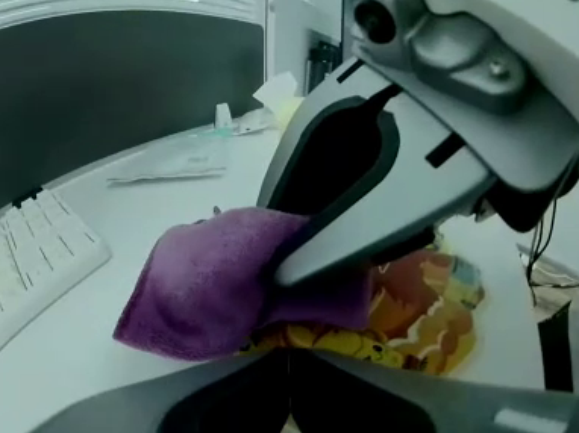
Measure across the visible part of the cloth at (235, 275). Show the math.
True span ≈ 6.5 cm
Edges: (223, 212), (249, 341)
Span in pixels = √((249 − 223)² + (341 − 212)²) = 132 px
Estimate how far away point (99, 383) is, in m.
0.092
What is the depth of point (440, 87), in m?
0.061
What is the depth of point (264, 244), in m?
0.103
